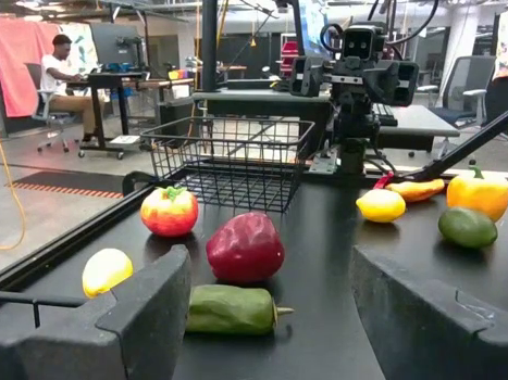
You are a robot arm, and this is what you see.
[request] Considering the red pepper located at [245, 251] and the red-orange tomato located at [170, 205], which is farther from the gripper's fingertip position?
[reply] the red-orange tomato
[request] Which direction, right or left, would a robot push the lemon located at [108, 270] to get it to the red pepper located at [245, 251]?
[reply] right
[request] Would going 400 mm forward leave the gripper's fingertips short of the lemon located at [108, 270]? Return a boolean.
[reply] false
